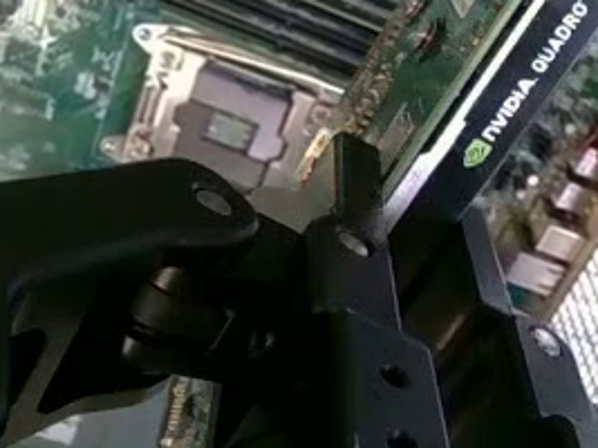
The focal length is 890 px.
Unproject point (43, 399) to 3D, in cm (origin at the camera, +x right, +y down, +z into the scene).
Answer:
(-2.7, 1.9, 9.5)

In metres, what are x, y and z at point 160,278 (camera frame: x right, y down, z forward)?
(-0.015, 0.006, 0.101)

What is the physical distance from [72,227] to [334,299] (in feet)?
0.100

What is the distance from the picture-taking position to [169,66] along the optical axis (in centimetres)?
37.7

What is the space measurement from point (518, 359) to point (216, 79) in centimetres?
28.8

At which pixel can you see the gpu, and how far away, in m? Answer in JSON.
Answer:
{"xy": [534, 41], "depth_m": 0.126}

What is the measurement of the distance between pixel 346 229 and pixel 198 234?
0.085 ft

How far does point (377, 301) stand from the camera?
0.349 feet

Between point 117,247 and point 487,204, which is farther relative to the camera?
point 487,204

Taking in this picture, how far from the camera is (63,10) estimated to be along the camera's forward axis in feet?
1.221

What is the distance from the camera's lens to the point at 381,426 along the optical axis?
0.081 m

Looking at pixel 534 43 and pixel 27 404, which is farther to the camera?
pixel 534 43

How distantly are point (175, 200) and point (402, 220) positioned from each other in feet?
0.147

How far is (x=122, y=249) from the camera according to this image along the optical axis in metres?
0.094

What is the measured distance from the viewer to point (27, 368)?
0.296 ft

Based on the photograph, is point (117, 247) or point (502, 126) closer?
point (117, 247)

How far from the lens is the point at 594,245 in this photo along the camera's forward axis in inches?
14.69

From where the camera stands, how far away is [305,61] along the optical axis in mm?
375
